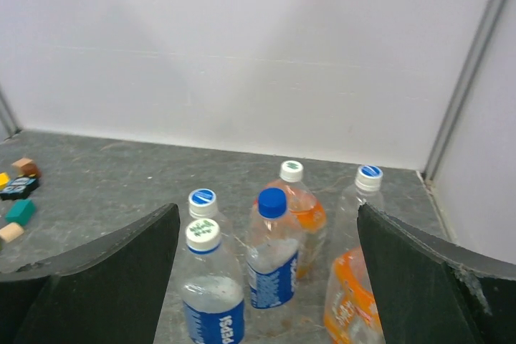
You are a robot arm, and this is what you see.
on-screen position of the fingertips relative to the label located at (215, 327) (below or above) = above
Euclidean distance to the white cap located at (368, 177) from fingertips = 10.3 inches
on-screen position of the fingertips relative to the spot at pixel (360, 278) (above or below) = above
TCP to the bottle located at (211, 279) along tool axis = 1.1 inches
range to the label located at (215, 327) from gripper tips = 9.3 inches
